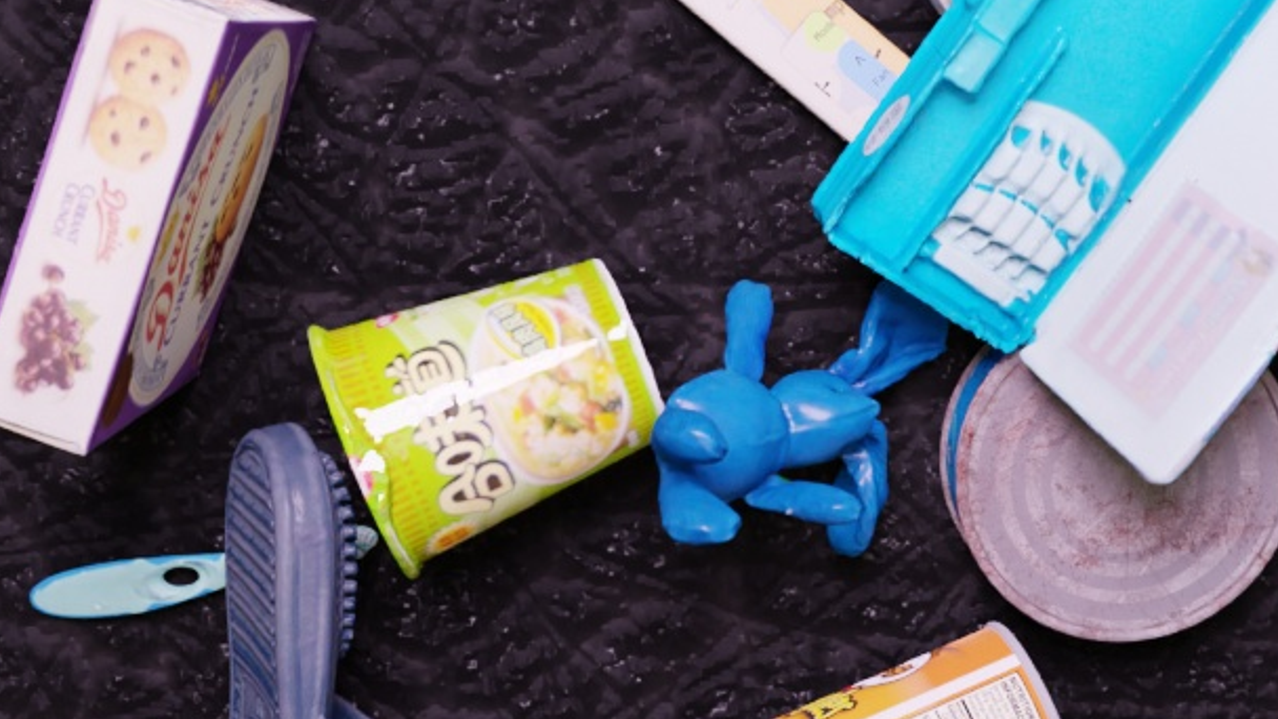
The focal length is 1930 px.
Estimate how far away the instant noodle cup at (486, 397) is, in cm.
70.2
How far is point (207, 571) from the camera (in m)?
0.73
